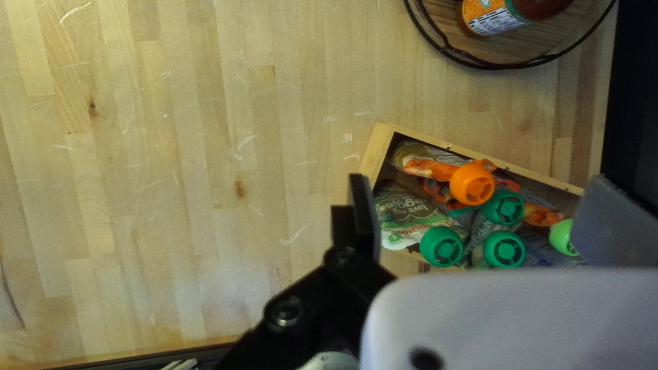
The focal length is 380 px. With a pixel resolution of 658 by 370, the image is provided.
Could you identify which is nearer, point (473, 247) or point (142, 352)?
point (473, 247)

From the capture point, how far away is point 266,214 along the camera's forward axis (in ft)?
1.463

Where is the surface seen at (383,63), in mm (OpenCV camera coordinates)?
(61, -138, 427)

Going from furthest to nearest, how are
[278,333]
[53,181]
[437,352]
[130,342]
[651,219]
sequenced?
[130,342], [53,181], [651,219], [278,333], [437,352]

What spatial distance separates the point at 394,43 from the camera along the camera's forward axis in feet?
1.392

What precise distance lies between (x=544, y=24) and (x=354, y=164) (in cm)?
27.2

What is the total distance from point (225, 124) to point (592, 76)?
446 mm

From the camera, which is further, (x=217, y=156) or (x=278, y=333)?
(x=217, y=156)

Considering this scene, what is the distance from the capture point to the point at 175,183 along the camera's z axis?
1.383 ft

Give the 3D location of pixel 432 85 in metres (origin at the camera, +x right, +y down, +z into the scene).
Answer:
(0.121, -0.116, 0.442)

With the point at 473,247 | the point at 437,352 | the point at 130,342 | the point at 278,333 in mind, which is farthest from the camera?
the point at 130,342

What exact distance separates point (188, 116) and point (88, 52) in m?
0.114

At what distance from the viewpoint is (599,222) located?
14.5 centimetres

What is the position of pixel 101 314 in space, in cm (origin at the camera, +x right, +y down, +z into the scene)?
(-26.9, 15.3, 44.2)

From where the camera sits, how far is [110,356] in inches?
17.95

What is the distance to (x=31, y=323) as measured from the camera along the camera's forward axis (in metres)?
0.432

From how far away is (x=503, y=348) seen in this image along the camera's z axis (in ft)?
0.234

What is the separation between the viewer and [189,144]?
1.359 ft

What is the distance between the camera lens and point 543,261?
406 mm

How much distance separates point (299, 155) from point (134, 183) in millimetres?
185

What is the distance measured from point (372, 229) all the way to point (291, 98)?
0.320 meters

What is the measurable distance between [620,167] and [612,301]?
0.694 m
